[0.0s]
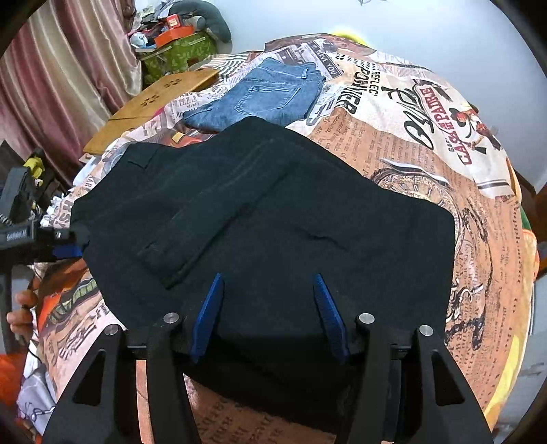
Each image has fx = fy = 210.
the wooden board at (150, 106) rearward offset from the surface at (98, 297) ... 41.2 centimeters
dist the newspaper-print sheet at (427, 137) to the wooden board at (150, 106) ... 74.9 centimeters
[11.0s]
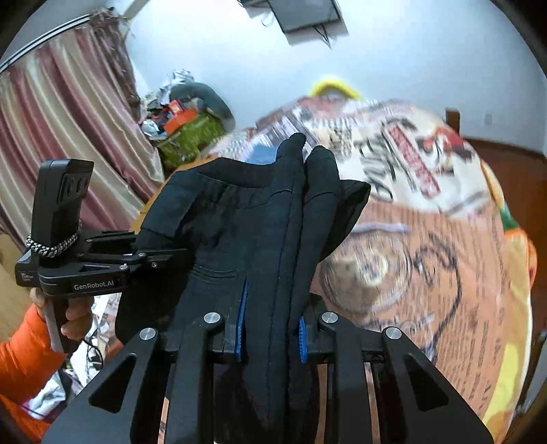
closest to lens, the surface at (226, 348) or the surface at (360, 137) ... the surface at (226, 348)
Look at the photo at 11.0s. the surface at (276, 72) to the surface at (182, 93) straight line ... 76.5 centimeters
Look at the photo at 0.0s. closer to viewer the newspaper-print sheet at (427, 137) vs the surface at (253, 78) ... the newspaper-print sheet at (427, 137)
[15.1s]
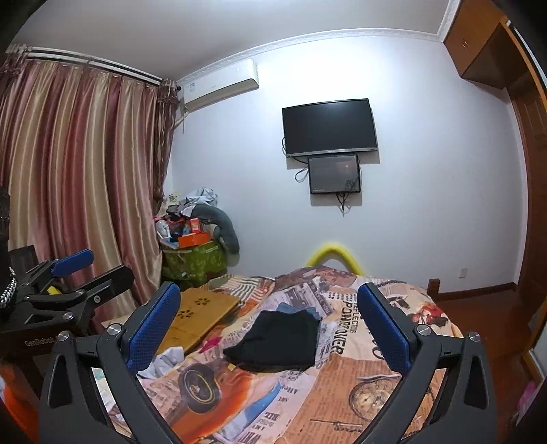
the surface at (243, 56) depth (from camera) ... 163.1 centimeters
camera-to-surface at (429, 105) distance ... 113.2 centimeters
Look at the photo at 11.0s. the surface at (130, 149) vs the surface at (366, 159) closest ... the surface at (366, 159)
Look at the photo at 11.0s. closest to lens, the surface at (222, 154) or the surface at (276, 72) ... the surface at (222, 154)
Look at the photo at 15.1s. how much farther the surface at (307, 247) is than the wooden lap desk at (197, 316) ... 91.3 centimeters
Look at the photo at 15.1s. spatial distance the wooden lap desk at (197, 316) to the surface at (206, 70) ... 238.2 centimeters
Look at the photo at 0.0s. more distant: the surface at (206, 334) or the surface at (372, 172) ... the surface at (372, 172)
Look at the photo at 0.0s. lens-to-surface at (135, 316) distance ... 11.3 centimeters
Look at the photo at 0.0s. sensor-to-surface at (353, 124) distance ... 26.9 centimeters
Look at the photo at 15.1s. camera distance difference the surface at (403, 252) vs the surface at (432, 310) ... 93.7 centimeters
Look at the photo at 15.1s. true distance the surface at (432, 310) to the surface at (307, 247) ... 126.4 centimeters
